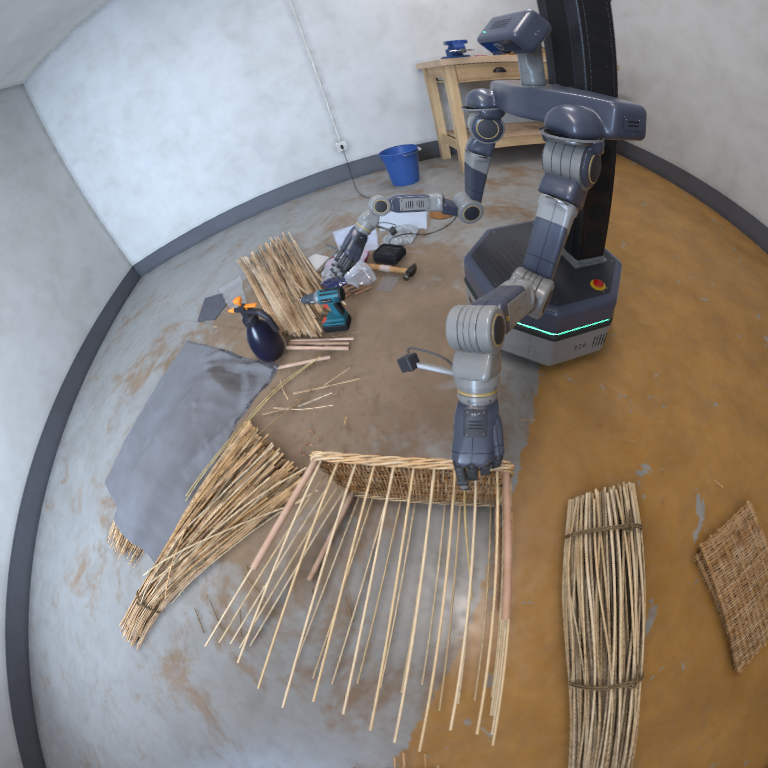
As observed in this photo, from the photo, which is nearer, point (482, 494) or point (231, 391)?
point (482, 494)

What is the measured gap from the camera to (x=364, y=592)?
71.0 centimetres

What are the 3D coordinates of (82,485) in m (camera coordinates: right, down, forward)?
(-1.569, 0.528, 1.169)

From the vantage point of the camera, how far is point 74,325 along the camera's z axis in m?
1.768

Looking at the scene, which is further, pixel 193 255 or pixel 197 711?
pixel 193 255

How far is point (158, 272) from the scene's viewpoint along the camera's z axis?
252.2 centimetres

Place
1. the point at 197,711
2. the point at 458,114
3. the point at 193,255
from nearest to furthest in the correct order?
the point at 197,711, the point at 458,114, the point at 193,255

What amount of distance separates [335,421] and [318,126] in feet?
7.940

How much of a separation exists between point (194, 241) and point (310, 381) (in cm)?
246.0

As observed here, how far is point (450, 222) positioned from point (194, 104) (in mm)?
2257

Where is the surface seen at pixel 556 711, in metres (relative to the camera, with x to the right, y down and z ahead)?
(0.387, 0.736, 0.410)

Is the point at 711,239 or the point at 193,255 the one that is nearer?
the point at 711,239

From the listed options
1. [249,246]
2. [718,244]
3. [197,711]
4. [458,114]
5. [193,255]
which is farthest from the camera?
[193,255]

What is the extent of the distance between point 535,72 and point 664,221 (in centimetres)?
156.0

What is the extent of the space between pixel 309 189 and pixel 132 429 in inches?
90.70

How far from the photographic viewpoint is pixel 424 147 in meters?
2.314

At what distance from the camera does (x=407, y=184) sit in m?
2.070

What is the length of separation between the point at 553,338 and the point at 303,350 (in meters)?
0.899

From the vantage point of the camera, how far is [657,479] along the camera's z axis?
65.8 cm

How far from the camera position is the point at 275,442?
104.5 cm

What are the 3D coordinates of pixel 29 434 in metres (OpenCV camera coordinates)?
(-2.239, 0.319, 1.220)

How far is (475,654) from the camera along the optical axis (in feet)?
1.831

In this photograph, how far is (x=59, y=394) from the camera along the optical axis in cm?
153.6
